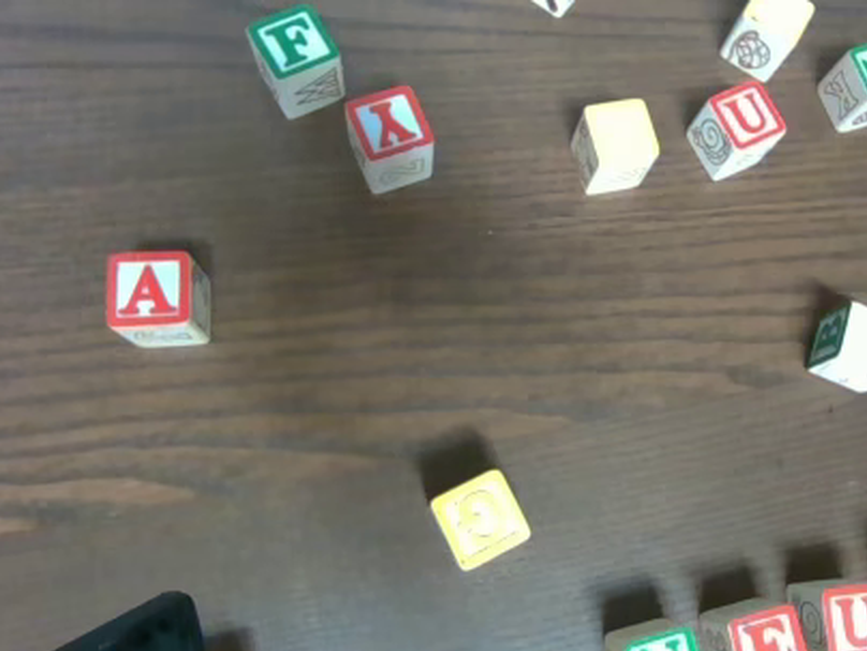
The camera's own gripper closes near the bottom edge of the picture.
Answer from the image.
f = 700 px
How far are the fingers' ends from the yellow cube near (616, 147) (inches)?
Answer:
I'd put it at 10.3 inches.
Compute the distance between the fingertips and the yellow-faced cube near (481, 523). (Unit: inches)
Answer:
About 7.0 inches from the yellow-faced cube near (481, 523).
